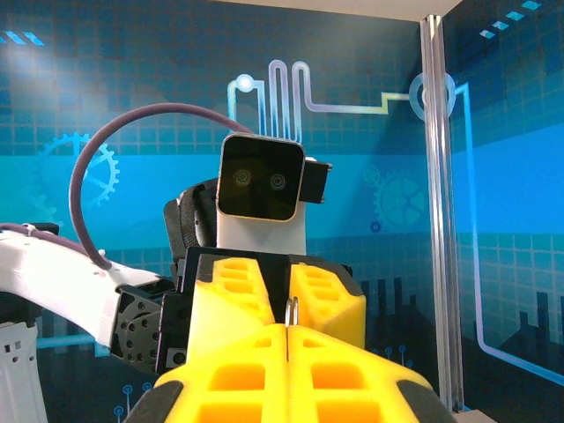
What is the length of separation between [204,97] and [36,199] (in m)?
0.39

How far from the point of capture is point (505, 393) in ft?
2.33

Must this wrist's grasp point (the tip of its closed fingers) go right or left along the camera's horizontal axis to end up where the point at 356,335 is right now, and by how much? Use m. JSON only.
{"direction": "right", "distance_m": 0.024}

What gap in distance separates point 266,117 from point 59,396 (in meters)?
0.69

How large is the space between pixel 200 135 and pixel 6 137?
362mm

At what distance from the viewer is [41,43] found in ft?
2.21

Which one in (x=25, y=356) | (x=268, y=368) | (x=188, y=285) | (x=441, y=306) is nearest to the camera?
(x=268, y=368)

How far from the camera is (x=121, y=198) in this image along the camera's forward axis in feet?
2.27

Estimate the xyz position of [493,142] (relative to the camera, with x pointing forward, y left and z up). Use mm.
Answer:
(724, -444, 154)

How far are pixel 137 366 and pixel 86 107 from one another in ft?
1.98

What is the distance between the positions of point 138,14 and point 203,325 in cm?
80.2

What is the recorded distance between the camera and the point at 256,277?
13.7 cm

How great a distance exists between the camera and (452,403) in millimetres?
821

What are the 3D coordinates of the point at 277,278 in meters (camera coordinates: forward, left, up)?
(0.177, 0.003, -0.033)

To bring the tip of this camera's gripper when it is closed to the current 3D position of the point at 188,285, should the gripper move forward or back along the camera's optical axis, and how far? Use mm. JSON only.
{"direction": "forward", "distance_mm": 79}

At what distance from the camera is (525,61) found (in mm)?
650

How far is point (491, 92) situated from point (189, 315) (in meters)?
0.80

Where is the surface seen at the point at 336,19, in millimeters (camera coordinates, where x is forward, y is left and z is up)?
(815, -126, 465)

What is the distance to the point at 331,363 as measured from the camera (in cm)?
7.2

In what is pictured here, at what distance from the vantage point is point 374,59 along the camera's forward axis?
0.84 metres

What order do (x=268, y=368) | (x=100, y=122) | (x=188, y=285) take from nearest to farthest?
(x=268, y=368)
(x=188, y=285)
(x=100, y=122)

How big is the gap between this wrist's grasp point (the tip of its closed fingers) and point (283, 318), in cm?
8.1

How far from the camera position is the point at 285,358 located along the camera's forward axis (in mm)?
72

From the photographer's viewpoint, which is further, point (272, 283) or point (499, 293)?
point (499, 293)

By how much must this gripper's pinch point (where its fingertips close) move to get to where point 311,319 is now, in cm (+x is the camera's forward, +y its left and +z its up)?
(1.6, -0.8, 0.2)

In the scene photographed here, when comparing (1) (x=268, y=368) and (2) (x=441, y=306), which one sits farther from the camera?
(2) (x=441, y=306)
